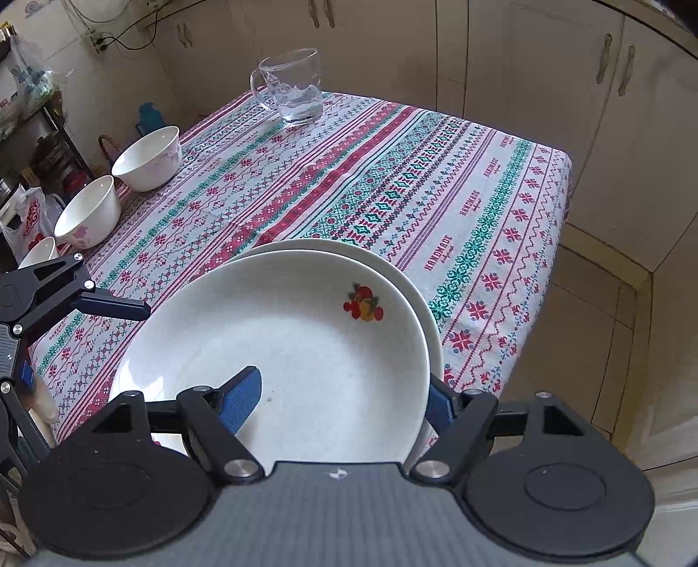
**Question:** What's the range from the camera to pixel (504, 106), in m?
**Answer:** 0.676 m

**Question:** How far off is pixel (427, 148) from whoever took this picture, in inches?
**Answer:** 13.1 in

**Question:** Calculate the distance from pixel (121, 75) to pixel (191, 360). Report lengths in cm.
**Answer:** 190.9 cm

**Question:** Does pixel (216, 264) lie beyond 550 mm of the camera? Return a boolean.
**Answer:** False

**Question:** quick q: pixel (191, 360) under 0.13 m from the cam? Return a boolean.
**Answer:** False

